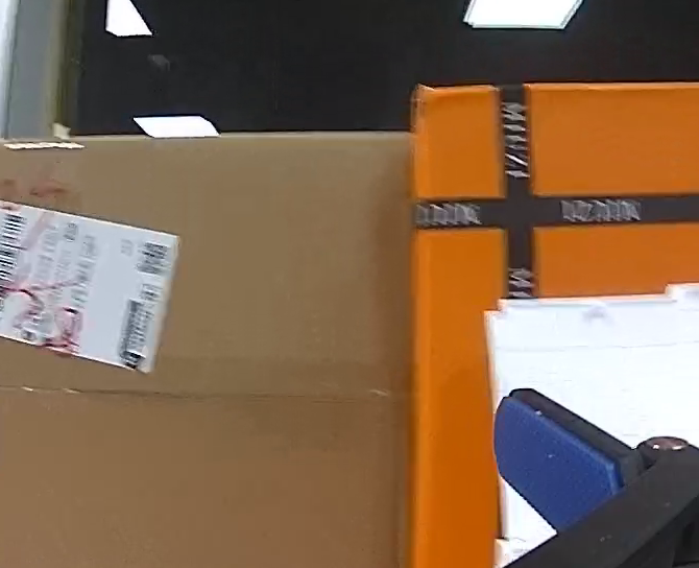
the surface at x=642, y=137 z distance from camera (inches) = 13.9
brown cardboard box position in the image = x=82, y=354
